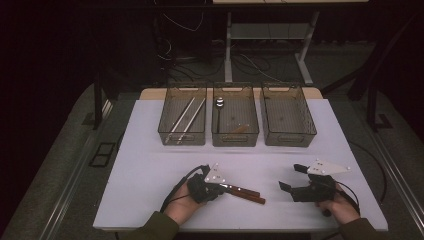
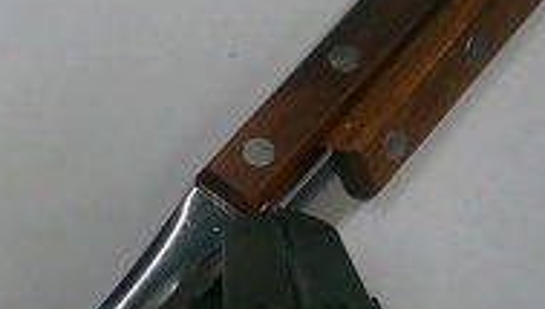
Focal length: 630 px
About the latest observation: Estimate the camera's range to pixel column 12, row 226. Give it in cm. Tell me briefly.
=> The camera is 11.5 cm from pixel column 12, row 226.
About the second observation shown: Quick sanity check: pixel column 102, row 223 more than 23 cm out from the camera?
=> Nope.
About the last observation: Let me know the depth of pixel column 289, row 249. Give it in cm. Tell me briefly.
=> I'd estimate 8.8 cm.
